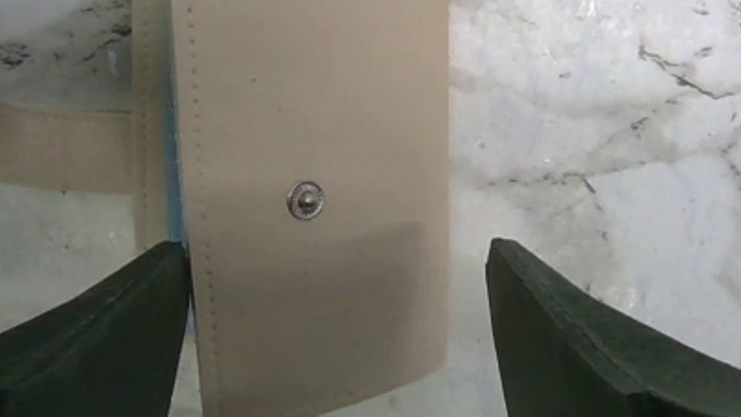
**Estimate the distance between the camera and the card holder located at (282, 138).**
155 mm

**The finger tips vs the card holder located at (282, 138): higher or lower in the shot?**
Lower

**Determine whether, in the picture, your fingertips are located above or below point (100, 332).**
Above

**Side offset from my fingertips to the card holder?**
Left by 12 mm

